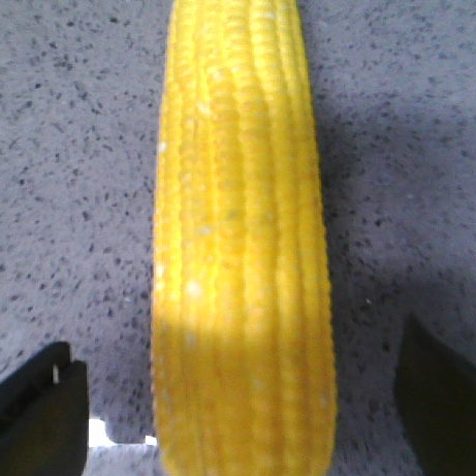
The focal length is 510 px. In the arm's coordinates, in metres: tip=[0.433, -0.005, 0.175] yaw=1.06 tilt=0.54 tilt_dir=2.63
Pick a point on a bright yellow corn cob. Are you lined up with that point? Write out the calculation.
Bright yellow corn cob: pixel (245, 376)
Spot straight below the gripper: (241, 371)
Gap right in the picture ≈ 0.001 m
Gap up in the picture ≈ -0.002 m
Picture right, in the arm's axes = (cos(yaw), sin(yaw)) = (cos(1.06), sin(1.06)) = (0.489, 0.872)
Picture up, in the arm's axes = (-sin(yaw), cos(yaw)) = (-0.872, 0.489)
Move = gap right × picture right + gap up × picture up = 0.001 × (0.489, 0.872) + (-0.002) × (-0.872, 0.489) = (0.002, 0.000) m
New position = tip + move = (0.433, -0.005) + (0.002, 0.000) = (0.435, -0.005) m
Distance to move = √(0.002² + 0.000²) = 0.002 m
Lined up (within 0.02 m)? 0.002 < 0.02, so yes
